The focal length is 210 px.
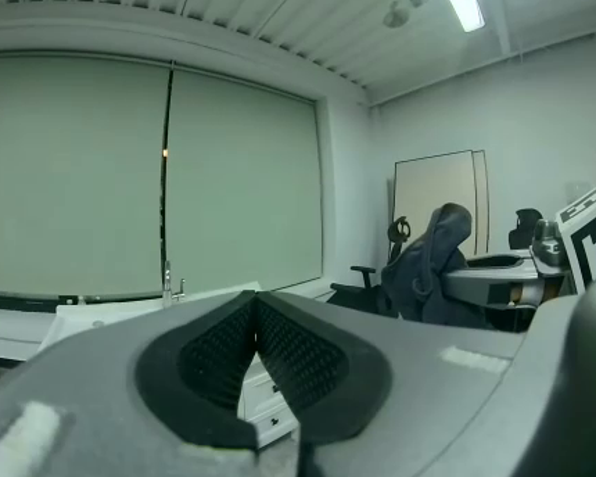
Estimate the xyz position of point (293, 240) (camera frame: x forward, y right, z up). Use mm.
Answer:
(2178, -47, -23)

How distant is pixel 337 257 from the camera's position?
7.818 feet

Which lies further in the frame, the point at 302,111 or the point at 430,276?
the point at 302,111

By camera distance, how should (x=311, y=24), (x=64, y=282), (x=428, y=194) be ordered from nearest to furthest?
(x=64, y=282) → (x=311, y=24) → (x=428, y=194)

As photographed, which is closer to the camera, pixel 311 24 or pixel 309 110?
pixel 311 24

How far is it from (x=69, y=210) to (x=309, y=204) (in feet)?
7.126

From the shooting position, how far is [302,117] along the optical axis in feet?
6.992

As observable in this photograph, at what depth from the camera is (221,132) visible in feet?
5.070

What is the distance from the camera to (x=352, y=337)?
0.079 metres

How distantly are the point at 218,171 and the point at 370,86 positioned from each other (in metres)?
2.439

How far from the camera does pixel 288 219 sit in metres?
2.118

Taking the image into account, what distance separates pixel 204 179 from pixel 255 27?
1477 mm

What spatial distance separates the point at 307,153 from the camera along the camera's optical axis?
2.200 m

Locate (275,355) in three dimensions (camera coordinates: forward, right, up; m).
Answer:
(0.100, -0.009, -0.058)

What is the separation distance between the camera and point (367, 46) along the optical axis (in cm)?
157.6

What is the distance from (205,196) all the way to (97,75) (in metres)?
1.352

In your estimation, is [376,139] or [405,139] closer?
[405,139]

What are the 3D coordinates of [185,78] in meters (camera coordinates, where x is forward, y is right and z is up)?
(1.252, -0.917, 1.341)

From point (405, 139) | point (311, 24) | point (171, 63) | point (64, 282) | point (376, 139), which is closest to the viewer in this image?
point (64, 282)

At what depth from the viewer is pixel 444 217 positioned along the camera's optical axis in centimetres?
22.7

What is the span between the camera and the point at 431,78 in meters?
1.904

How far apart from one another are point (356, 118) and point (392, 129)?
53.2cm

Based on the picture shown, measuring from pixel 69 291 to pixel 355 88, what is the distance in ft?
12.099
